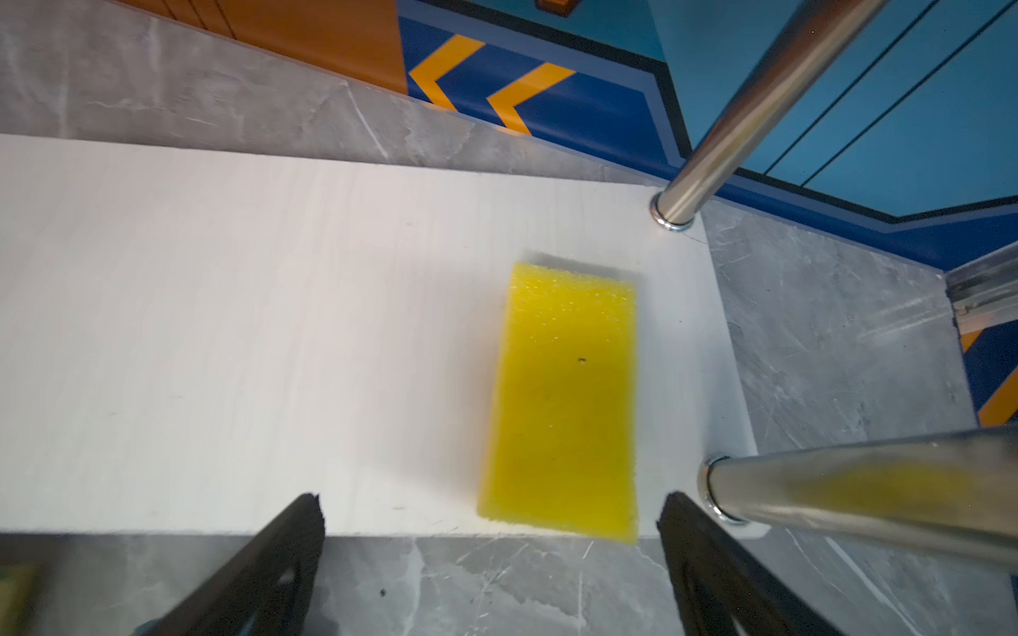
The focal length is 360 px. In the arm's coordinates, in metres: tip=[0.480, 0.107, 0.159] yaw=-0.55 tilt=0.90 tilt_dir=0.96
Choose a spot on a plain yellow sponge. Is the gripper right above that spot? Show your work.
Plain yellow sponge: pixel (567, 402)
Where the gripper would land: (482, 501)
Error right in the picture ≈ 0.038 m
Error up in the picture ≈ 0.039 m
Picture right, in the arm's axes = (cos(yaw), sin(yaw)) = (cos(-0.55), sin(-0.55)) = (0.853, -0.523)
Picture up, in the arm's axes = (-sin(yaw), cos(yaw)) = (0.523, 0.853)
Move = error right * picture right + error up * picture up = 0.038 * (0.853, -0.523) + 0.039 * (0.523, 0.853) = (0.053, 0.013) m
Target = tip + move = (0.480, 0.107) + (0.053, 0.013) = (0.533, 0.120) m
Distance to move = sqrt(0.053^2 + 0.013^2) = 0.055 m
Lined up (within 0.02 m)? 0.055 >= 0.02, so no
